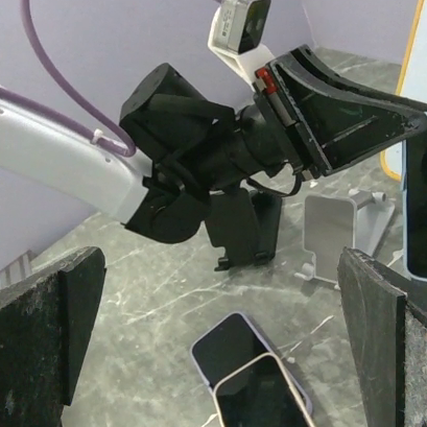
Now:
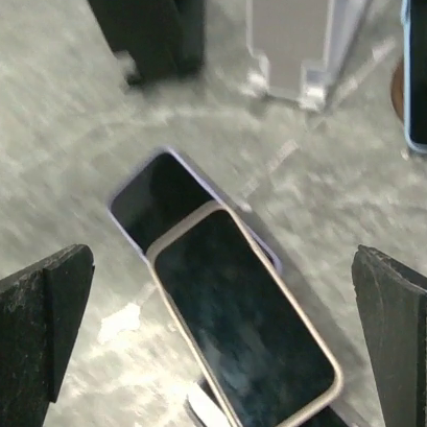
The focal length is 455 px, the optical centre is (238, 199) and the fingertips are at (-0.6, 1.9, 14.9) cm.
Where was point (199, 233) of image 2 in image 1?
[254, 375]
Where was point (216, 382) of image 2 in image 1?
out of view
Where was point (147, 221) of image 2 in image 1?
[217, 364]
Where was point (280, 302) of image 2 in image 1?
out of view
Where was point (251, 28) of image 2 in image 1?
[304, 232]
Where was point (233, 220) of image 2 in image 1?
[278, 365]
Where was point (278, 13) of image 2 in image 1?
[321, 223]
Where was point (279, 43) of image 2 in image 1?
[324, 243]
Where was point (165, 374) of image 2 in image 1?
out of view
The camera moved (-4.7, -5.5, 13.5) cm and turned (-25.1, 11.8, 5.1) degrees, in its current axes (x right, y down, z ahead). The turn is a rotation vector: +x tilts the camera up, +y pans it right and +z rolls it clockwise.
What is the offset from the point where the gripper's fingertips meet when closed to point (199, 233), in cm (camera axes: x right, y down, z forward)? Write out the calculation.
In image 1: (254, 375)
Lens distortion: small
Corrected for the turn = (254, 375) rotated by (25.1, -11.8, -5.1) degrees = (166, 170)
Parallax in y = 170 − 233 = -63 px
Pixels from centre = 170 − 199 = -29 px
Depth = (focal length × move down − pixels from centre × move ahead) / parallax = (455 × (-5.5) − (-29) × 13.5) / (-63) = (-2502.5 − (-391.5)) / (-63) = -2111 / (-63) = 33.5 cm
Right of the camera = (x − centre x) × depth / focal length = (199 − 238) × 33.5 / 455 = -2.9 cm
Down from the camera = (y − centre y) × depth / focal length = (233 − 199) × 33.5 / 455 = 2.5 cm
Offset = (right, down, depth) − fingertips = (-2.9, 2.5, 33.5) − (-0.6, 1.9, 14.9) = (-2.3, 0.6, 18.6) cm
Between the fingers? no
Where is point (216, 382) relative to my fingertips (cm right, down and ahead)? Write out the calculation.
In image 1: out of view, so can't triangulate
Depth by eye ≈ 29.4 cm
Right of the camera = (x − centre x) × depth / focal length = (216 − 238) × 29.4 / 455 = -1.4 cm
Down from the camera = (y − centre y) × depth / focal length = (382 − 199) × 29.4 / 455 = 11.8 cm
Offset = (right, down, depth) − fingertips = (-1.4, 11.8, 29.4) − (-0.6, 1.9, 14.9) = (-0.8, 9.9, 14.5) cm
Between the fingers? no
